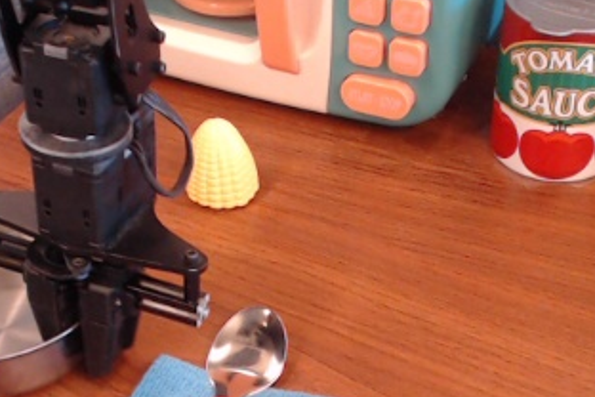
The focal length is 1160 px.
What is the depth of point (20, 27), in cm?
40.2
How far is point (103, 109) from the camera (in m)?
0.41
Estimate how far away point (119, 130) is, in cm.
41.6
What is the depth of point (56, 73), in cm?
39.6
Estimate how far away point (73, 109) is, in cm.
40.3
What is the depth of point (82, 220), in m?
0.43
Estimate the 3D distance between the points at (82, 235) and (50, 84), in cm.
6.0
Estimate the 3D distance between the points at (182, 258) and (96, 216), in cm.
3.5
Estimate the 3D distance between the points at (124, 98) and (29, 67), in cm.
3.4
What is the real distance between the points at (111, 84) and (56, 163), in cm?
3.6
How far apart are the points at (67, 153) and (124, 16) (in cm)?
5.2
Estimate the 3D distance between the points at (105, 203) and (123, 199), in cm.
1.4
